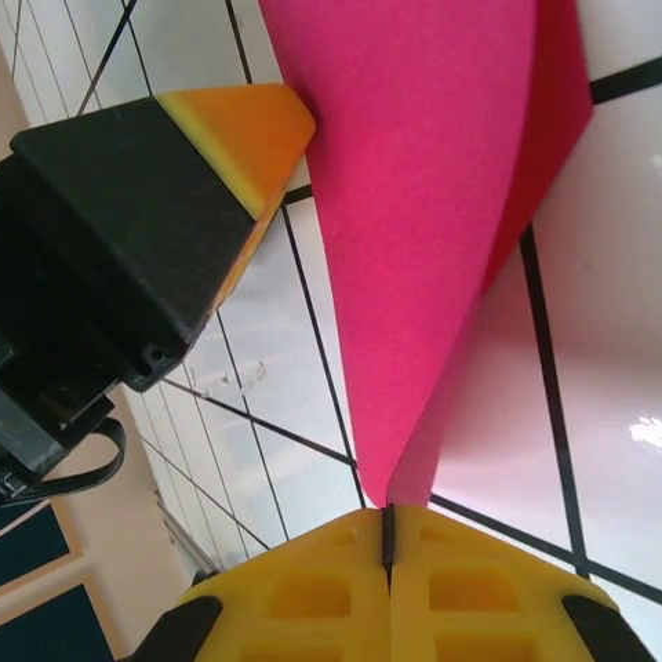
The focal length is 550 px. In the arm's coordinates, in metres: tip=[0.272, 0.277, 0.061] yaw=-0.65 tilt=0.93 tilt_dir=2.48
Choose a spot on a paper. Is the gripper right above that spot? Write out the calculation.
Paper: at (406, 207)
Going straight down, the gripper lands at: (566, 431)
Gap right in the picture: about -0.047 m
Gap up in the picture: about 0.042 m
Picture right, in the arm's axes = (cos(yaw), sin(yaw)) = (cos(-0.65), sin(-0.65)) = (0.796, -0.605)
Picture up, in the arm's axes = (-sin(yaw), cos(yaw)) = (0.605, 0.796)
Move = gap right * picture right + gap up * picture up = -0.047 * (0.796, -0.605) + 0.042 * (0.605, 0.796) = (-0.012, 0.062) m
Target = tip + move = (0.272, 0.277) + (-0.012, 0.062) = (0.260, 0.339) m
Length of the move = sqrt((-0.012)^2 + 0.062^2) = 0.063 m
Lined up (within 0.02 m)? 0.063 >= 0.02, so no
